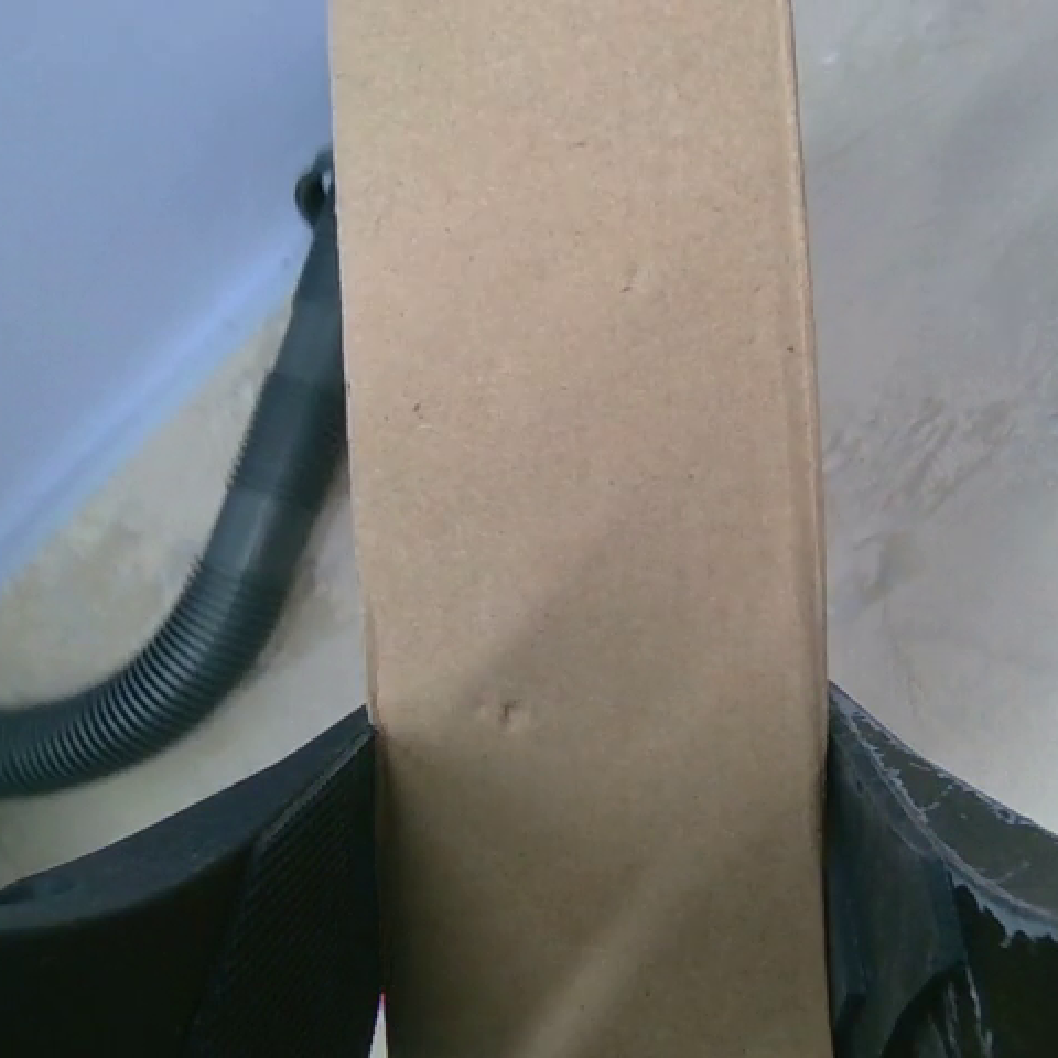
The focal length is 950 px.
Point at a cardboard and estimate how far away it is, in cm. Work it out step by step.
Position in the image: (574, 181)
Opposite edges: (357, 538), (817, 517)
Apparent span = √((817 − 357)² + (538 − 517)²) = 460 px
Actual span ≈ 5.7 cm
Depth = focal length × actual span ÷ apparent span = 950 × 5.7 ÷ 460 = 11.8 cm
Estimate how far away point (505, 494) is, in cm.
11.7
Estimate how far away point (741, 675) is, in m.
0.114
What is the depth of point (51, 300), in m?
0.480
